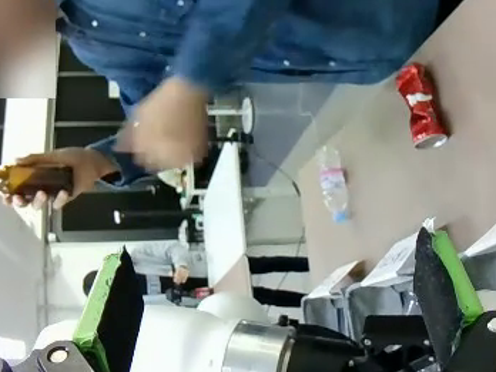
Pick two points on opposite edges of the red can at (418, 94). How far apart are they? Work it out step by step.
Physical size ≈ 13.7 cm
Edge pixels: (409, 64), (434, 147)
Size in the image = √((434 − 409)² + (147 − 64)²) = 87 px
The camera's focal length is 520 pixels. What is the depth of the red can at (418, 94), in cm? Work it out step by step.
Depth = focal length × physical size / size in the image = 520 × 13.7 / 87 = 81.9 cm
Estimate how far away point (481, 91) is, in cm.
67.6
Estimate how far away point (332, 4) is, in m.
0.775
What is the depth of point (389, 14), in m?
0.800
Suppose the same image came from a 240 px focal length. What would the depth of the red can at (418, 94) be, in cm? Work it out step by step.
Depth = focal length × physical size / size in the image = 240 × 13.7 / 87 = 37.8 cm
